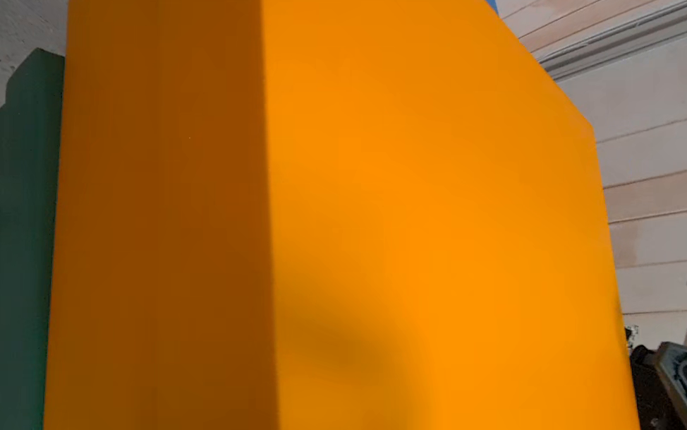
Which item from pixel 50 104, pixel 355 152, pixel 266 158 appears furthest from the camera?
pixel 50 104

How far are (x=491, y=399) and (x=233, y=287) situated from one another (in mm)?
99

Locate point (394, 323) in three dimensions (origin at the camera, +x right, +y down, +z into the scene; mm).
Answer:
(12, 25, 120)

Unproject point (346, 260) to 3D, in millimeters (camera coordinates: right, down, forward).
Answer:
(0, 10, 109)

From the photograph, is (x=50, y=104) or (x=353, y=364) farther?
(x=50, y=104)

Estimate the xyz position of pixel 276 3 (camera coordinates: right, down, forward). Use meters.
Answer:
(-0.015, -0.042, 0.103)

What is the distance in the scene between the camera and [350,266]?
11.0cm

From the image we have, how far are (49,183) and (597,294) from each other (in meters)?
0.295

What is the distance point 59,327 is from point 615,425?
0.295 m

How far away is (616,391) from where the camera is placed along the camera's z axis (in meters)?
0.300

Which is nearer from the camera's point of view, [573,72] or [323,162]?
[323,162]

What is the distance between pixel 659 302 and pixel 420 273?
785mm

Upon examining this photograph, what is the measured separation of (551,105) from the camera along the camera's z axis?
27.7 cm

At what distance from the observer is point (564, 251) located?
250 mm

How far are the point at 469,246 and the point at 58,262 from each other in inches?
5.47

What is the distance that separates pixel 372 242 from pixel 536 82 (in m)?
0.182

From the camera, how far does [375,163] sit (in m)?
0.124

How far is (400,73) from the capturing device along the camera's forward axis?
0.141m

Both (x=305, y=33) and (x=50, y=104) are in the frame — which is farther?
(x=50, y=104)

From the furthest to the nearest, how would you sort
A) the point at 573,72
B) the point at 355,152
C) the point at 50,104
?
the point at 573,72
the point at 50,104
the point at 355,152

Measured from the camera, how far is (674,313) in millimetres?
761

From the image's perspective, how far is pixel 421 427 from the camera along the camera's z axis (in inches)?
4.85

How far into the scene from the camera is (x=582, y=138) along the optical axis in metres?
0.326
